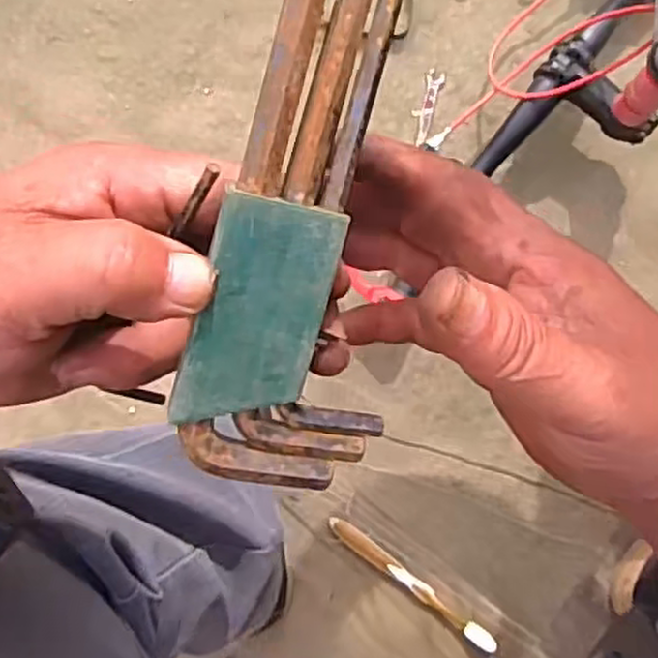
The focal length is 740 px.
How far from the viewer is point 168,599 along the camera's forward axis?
49.9cm

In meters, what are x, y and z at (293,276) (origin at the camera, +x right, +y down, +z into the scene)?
(-0.010, -0.016, 0.207)

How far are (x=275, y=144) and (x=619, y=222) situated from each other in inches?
24.97

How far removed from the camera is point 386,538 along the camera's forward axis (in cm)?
77.0

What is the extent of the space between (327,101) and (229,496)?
0.468 metres

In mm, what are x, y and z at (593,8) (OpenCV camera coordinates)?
(278, -337, 742)

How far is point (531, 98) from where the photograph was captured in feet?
2.216

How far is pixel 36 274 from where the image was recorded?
0.180m

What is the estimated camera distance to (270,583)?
2.151 ft

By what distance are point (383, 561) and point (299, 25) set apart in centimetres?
65.6

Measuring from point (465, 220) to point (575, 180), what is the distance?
0.556m

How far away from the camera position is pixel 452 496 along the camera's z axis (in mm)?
763

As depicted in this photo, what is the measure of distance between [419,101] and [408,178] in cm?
54.3

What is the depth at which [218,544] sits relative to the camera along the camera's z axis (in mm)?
594

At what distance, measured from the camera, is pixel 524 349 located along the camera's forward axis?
7.87 inches

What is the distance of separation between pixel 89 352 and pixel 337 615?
60.8 cm

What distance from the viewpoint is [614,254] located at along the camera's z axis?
0.754m

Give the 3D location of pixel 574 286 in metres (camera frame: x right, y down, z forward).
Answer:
(0.074, -0.014, 0.228)
